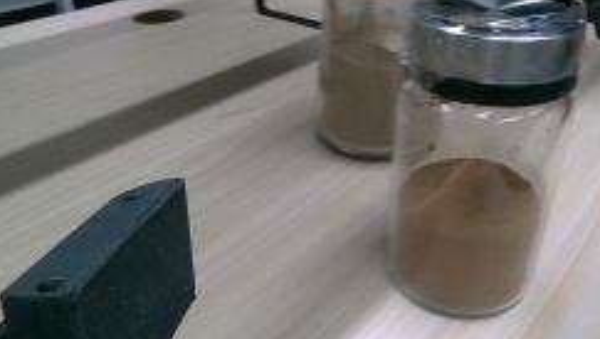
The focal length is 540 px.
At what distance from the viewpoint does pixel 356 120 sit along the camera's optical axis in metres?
0.29

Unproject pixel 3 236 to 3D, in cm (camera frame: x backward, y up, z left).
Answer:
(-25.8, -3.0, 13.3)

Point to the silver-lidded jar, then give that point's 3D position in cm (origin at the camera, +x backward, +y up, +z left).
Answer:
(480, 152), at (-17.1, 0.6, -5.9)

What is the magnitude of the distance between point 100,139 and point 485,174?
241 mm

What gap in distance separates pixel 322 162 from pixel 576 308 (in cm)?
15.2

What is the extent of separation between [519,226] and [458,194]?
27mm

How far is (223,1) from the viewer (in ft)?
1.97

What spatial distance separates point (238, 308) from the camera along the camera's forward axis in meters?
0.21

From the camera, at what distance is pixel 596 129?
1.063ft

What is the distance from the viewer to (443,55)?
162mm

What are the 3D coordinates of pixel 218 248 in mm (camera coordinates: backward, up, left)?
(-244, -35, 35)

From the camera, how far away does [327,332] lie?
200mm

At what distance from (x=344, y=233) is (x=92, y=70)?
0.908ft

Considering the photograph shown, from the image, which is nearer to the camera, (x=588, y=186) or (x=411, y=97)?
(x=411, y=97)

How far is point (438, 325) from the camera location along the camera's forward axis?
0.20m

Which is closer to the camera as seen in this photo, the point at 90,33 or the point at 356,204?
the point at 356,204

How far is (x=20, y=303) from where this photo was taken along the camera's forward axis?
2.66 inches

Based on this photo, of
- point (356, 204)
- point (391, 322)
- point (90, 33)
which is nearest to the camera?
point (391, 322)
